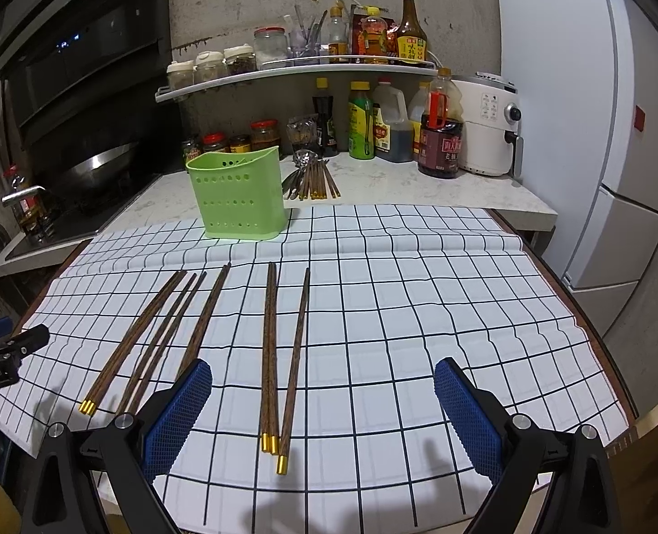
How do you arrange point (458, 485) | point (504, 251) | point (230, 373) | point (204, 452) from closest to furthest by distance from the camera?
point (458, 485) → point (204, 452) → point (230, 373) → point (504, 251)

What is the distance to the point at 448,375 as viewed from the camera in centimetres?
9.6

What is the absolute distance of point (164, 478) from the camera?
0.500 ft

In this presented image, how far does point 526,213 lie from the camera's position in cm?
53.6

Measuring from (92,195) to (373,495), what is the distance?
0.956 m

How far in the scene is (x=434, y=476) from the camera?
160 mm

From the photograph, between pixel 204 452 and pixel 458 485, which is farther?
pixel 204 452

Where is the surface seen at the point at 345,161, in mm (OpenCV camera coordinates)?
(48, -308, 775)

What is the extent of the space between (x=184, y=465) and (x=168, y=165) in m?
0.960

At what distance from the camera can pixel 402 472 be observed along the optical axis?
167 millimetres

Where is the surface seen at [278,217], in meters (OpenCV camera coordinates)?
(-0.081, -0.081, 0.445)

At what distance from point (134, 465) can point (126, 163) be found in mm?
918

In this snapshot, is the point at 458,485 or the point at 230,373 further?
the point at 230,373

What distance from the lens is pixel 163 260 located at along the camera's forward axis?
0.392m

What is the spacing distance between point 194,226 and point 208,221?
81 millimetres

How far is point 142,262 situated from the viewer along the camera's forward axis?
39.2 cm

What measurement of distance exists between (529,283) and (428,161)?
43.4 centimetres

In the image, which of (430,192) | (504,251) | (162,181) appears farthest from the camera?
(162,181)

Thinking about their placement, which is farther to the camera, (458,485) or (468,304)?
(468,304)

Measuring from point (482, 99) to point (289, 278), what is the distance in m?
0.677

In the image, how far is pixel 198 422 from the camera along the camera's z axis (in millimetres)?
201

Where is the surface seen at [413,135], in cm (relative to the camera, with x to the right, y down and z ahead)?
(24.8, -38.7, 73.3)

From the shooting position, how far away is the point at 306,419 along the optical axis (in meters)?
0.209
